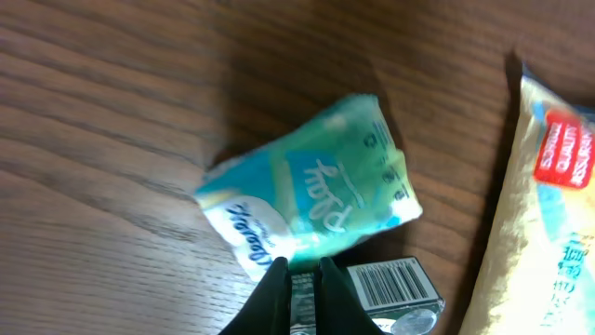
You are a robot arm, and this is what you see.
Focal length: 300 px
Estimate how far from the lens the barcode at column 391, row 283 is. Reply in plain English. About 11.6 centimetres from the camera.
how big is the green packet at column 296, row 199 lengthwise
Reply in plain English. It comes to about 7.1 centimetres.
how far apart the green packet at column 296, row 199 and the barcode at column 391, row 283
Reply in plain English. Straight line: 5.1 centimetres.
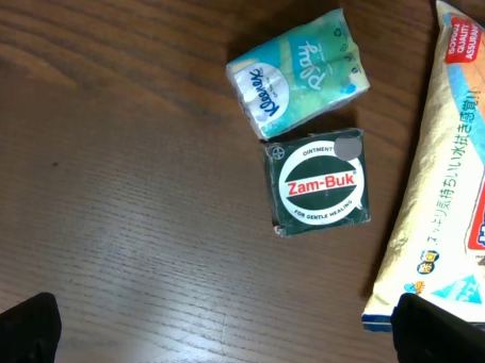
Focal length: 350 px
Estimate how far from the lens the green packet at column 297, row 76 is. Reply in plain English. About 20.3 centimetres from the camera.
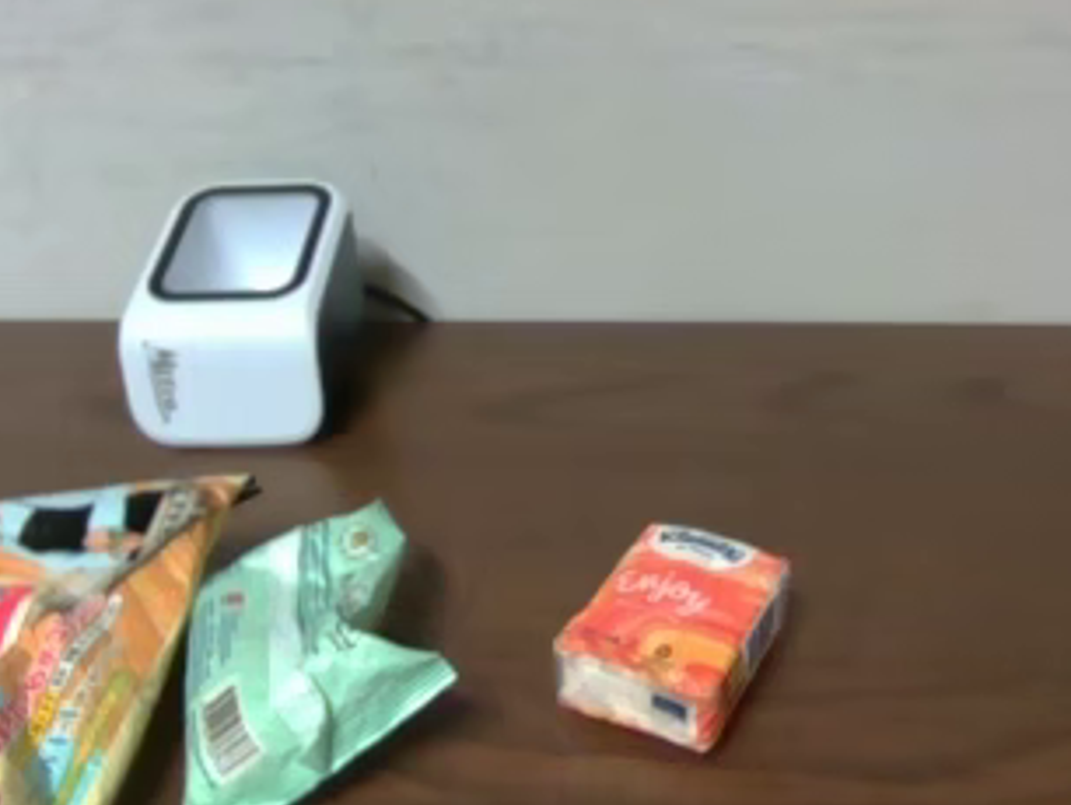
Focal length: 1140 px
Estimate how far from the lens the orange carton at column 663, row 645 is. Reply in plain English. About 33.1 centimetres from the camera.
